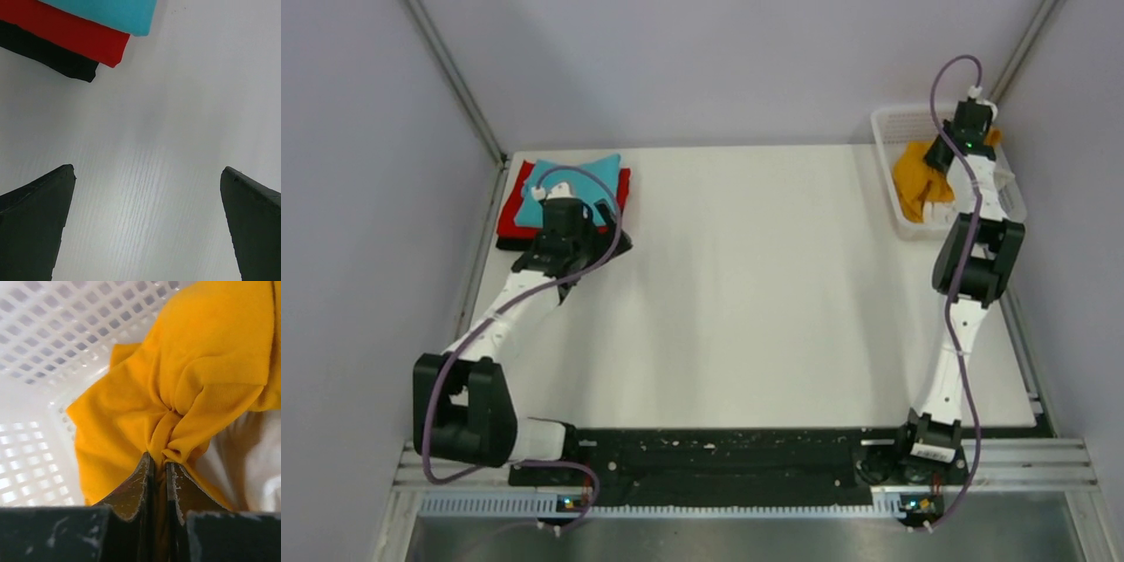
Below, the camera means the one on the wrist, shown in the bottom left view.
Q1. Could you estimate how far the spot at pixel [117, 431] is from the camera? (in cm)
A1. ~16.3 centimeters

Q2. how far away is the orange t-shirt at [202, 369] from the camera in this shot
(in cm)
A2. ~11.4 centimeters

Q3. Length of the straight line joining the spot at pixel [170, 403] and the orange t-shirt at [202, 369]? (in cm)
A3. ~3.3 centimeters

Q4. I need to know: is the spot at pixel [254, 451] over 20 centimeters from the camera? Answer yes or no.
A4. no

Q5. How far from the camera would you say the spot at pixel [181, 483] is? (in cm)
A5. ~9.5 centimeters

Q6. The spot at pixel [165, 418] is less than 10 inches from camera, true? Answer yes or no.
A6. yes

